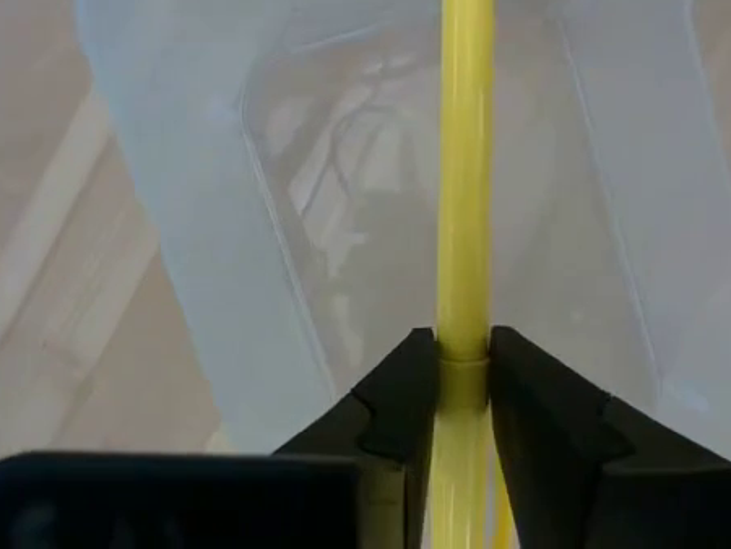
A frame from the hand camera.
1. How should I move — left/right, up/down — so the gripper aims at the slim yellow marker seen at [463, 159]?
Move 0.003 m to the right and 0.039 m up.
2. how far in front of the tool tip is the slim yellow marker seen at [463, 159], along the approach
0.008 m forward.
